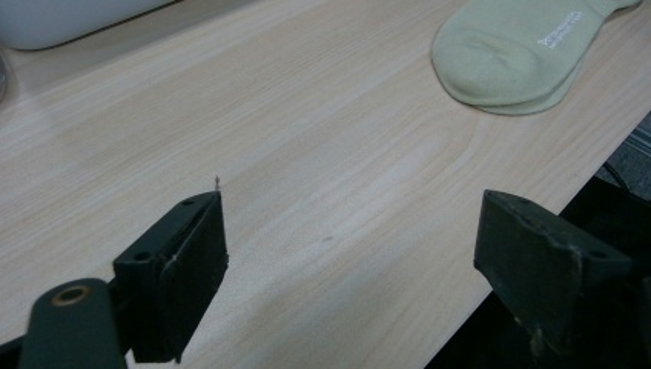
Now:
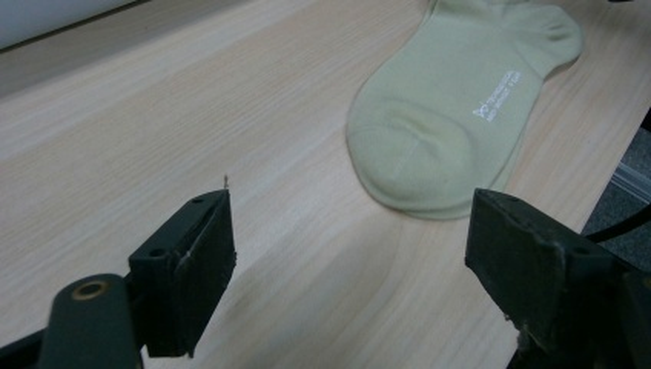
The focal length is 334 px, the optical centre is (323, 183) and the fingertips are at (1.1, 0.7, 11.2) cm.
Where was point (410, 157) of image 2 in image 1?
[486, 64]
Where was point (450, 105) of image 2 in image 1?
[517, 36]
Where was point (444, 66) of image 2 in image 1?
[512, 8]
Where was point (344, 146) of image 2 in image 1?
[429, 65]
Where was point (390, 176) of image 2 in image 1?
[469, 78]
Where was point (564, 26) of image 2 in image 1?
out of view
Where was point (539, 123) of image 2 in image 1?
[599, 51]
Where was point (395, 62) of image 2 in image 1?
[470, 5]
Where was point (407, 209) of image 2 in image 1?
[481, 105]
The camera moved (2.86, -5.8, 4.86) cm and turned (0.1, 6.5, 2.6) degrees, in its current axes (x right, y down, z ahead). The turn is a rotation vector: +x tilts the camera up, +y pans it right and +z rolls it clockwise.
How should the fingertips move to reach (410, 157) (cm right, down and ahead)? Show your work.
Same point in image 1: (486, 64)
Lens distortion: small
Corrected for the turn = (486, 64) rotated by (-0.1, -6.5, -2.6) degrees = (436, 64)
Shift in y = 64 − 157 = -93 px
Pixels from centre = 64 − 183 = -119 px
Depth = (focal length × move down − pixels from centre × move ahead) ÷ shift = (334 × (-5.8) − (-119) × 4.86) ÷ (-93) = (-1937.2 − (-578.34)) ÷ (-93) = -1358.86 ÷ (-93) = 14.6 cm
Right of the camera = (x − centre x) × depth ÷ focal length = (410 − 323) × 14.6 ÷ 334 = 3.8 cm
Down from the camera = (y − centre y) × depth ÷ focal length = (157 − 183) × 14.6 ÷ 334 = -1.1 cm
Offset = (right, down, depth) − fingertips = (3.8, -1.1, 14.6) − (1.1, 0.7, 11.2) = (2.7, -1.8, 3.4) cm
Between the fingers? no
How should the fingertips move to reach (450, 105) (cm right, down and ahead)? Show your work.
Same point in image 1: (517, 36)
Lens distortion: small
Corrected for the turn = (517, 36) rotated by (-0.1, -6.5, -2.6) degrees = (463, 37)
Shift in y = 37 − 105 = -68 px
Pixels from centre = 37 − 183 = -146 px
Depth = (focal length × move down − pixels from centre × move ahead) ÷ shift = (334 × (-5.8) − (-146) × 4.86) ÷ (-68) = (-1937.2 − (-709.56)) ÷ (-68) = -1227.64 ÷ (-68) = 18.1 cm
Right of the camera = (x − centre x) × depth ÷ focal length = (450 − 323) × 18.1 ÷ 334 = 6.9 cm
Down from the camera = (y − centre y) × depth ÷ focal length = (105 − 183) × 18.1 ÷ 334 = -4.2 cm
Offset = (right, down, depth) − fingertips = (6.9, -4.2, 18.1) − (1.1, 0.7, 11.2) = (5.8, -4.9, 6.9) cm
Between the fingers? no
